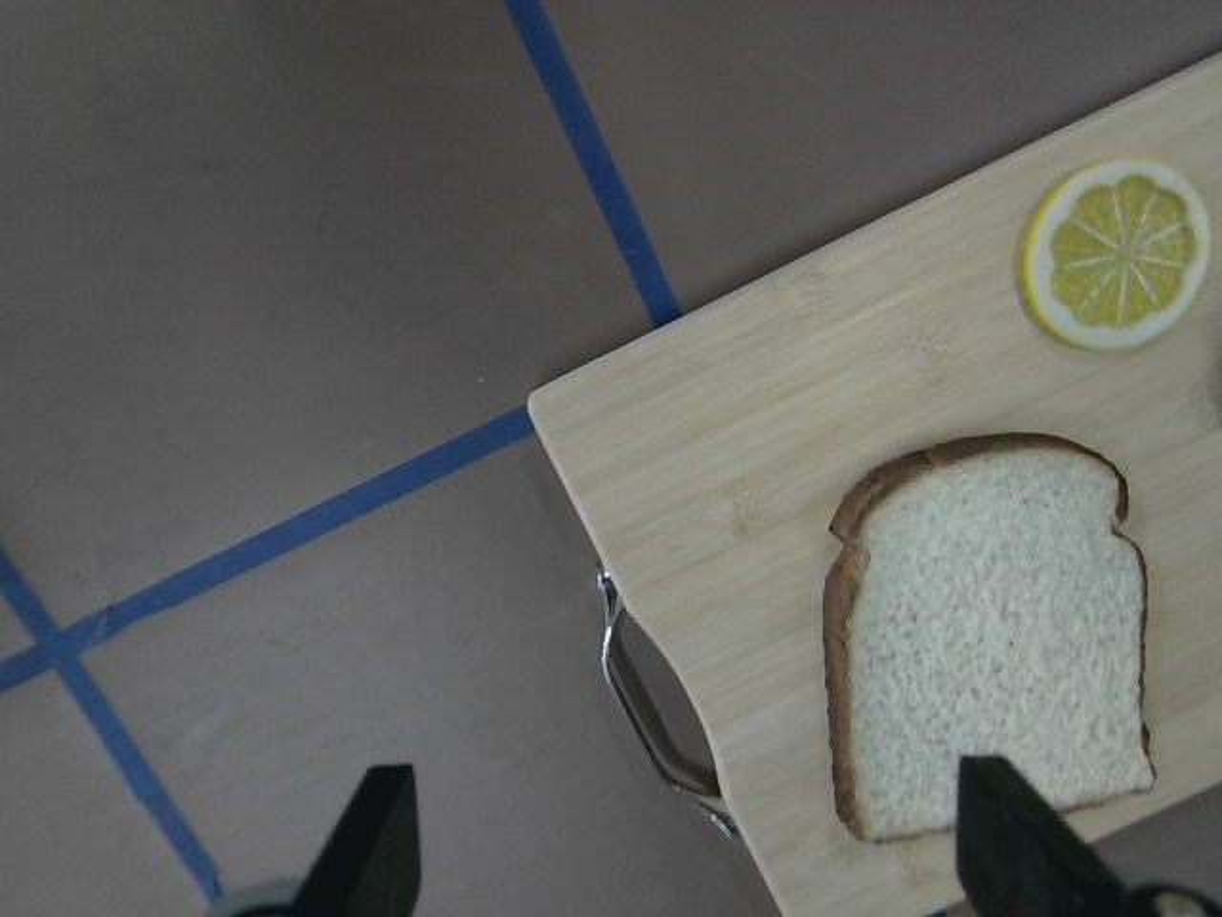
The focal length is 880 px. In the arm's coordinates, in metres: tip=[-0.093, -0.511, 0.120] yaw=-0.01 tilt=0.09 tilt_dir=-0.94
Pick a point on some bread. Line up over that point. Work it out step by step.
Bread: at (986, 583)
Spot straight below the gripper: (630, 569)
Error right in the image: about 0.118 m
Error up in the image: about -0.007 m
Image right, in the arm's axes = (cos(yaw), sin(yaw)) = (cos(-0.01), sin(-0.01)) = (1.000, -0.010)
Image up, in the arm's axes = (-sin(yaw), cos(yaw)) = (0.010, 1.000)
Move = error right * image right + error up * image up = 0.118 * (1.000, -0.010) + (-0.007) * (0.010, 1.000) = (0.118, -0.008) m
New position = tip + move = (-0.093, -0.511) + (0.118, -0.008) = (0.025, -0.519) m
Distance to move = sqrt(0.118^2 + (-0.008)^2) = 0.118 m
Lined up before the move (within 0.02 m)? 0.118 >= 0.02, so no
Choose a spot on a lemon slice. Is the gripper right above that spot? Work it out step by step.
Lemon slice: at (1117, 239)
Spot straight below the gripper: (630, 569)
Error right in the image: about 0.152 m
Error up in the image: about 0.104 m
Image right, in the arm's axes = (cos(yaw), sin(yaw)) = (cos(-0.01), sin(-0.01)) = (1.000, -0.010)
Image up, in the arm's axes = (-sin(yaw), cos(yaw)) = (0.010, 1.000)
Move = error right * image right + error up * image up = 0.152 * (1.000, -0.010) + 0.104 * (0.010, 1.000) = (0.153, 0.102) m
New position = tip + move = (-0.093, -0.511) + (0.153, 0.102) = (0.060, -0.409) m
Distance to move = sqrt(0.153^2 + 0.102^2) = 0.184 m
Lined up (within 0.02 m)? 0.184 >= 0.02, so no
